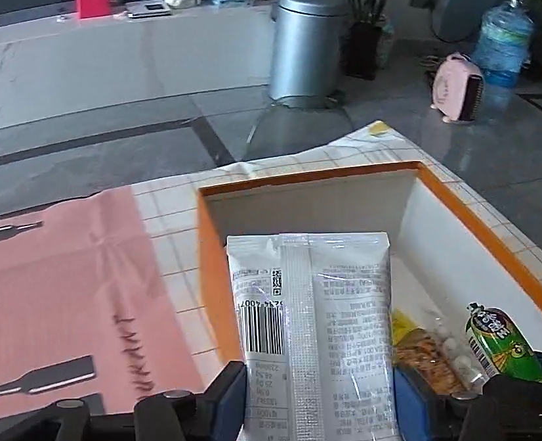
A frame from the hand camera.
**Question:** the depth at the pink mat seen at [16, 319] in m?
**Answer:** 0.4 m

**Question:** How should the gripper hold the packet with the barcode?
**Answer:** Gently by its sides, without crushing it

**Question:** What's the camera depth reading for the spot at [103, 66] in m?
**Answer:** 1.6 m

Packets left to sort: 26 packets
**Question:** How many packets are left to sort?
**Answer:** 26 packets

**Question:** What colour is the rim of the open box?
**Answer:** Orange

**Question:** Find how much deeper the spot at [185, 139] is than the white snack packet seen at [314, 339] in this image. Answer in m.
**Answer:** 1.4 m

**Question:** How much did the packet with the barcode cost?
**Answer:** The photo can't show what the packet cost.

